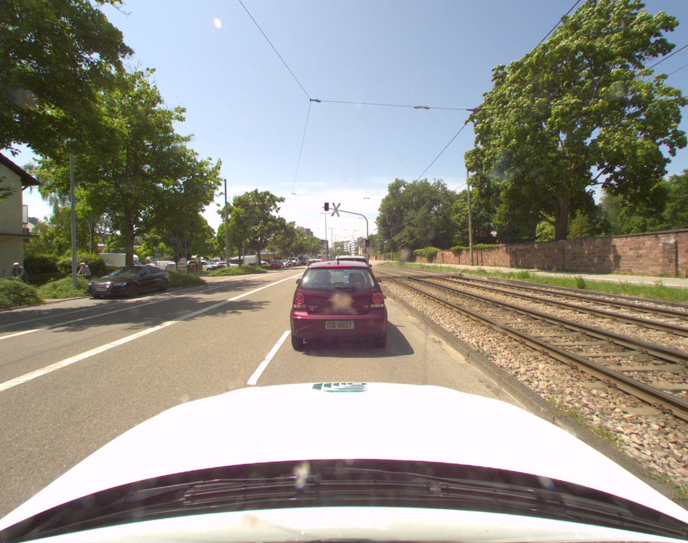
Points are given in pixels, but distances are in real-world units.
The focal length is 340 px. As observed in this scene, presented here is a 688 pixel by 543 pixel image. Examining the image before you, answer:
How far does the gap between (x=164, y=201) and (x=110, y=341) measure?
15.7 m

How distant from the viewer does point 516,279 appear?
17.3m

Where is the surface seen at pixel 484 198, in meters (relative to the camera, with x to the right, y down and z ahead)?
(11.37, -5.88, 27.24)

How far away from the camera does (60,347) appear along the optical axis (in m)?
5.93

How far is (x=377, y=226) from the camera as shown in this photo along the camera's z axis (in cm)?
7952

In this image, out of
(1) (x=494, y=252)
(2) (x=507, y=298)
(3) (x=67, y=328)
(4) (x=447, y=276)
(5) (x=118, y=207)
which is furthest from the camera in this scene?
(1) (x=494, y=252)

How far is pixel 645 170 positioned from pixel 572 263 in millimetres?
6669

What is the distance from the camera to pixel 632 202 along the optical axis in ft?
77.0

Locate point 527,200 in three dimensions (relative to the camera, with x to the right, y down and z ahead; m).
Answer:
(13.56, -5.21, 24.93)

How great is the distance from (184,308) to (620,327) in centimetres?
1129

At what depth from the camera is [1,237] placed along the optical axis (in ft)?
59.0

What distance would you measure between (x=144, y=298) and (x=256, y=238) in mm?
35424

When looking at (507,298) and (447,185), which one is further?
(447,185)

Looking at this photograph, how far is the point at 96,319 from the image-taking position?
30.1ft

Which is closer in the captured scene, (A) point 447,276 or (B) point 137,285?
(B) point 137,285

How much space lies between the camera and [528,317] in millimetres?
8446

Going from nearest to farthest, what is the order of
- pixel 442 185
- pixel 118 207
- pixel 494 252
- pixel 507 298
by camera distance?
pixel 507 298
pixel 118 207
pixel 494 252
pixel 442 185

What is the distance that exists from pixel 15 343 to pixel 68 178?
14.3 metres

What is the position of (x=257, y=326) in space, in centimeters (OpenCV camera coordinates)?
(-194, 120, 747)

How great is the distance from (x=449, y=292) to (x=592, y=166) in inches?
809

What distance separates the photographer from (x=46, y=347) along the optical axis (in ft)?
19.2

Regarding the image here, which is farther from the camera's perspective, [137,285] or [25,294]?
[137,285]

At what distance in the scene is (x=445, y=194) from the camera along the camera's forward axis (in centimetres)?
7014
